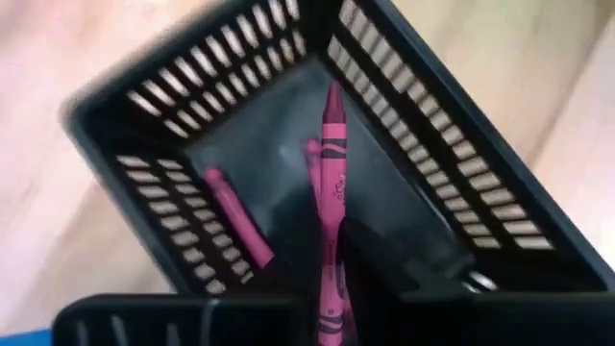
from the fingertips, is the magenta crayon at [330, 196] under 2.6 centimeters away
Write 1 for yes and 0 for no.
1
